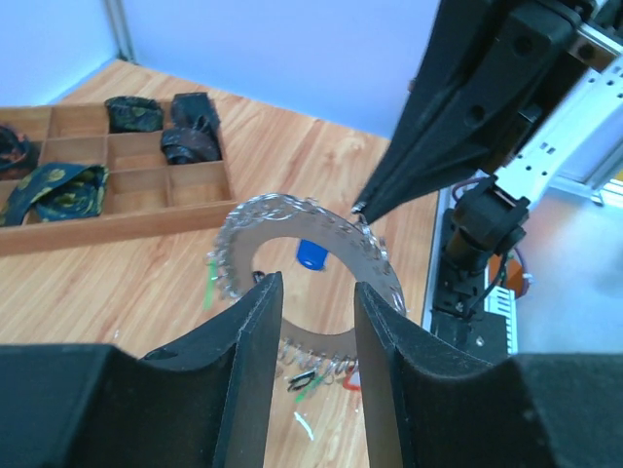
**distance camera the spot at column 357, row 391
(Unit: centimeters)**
roughly 44.2 cm

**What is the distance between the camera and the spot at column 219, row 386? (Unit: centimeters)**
roughly 6.2 cm

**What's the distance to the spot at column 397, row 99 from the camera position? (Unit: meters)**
roughly 0.745 m

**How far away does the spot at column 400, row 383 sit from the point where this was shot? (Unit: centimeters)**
roughly 6.5 cm

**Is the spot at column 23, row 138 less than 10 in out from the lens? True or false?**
false

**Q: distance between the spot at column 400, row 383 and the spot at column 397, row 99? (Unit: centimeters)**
roughly 75.5 cm

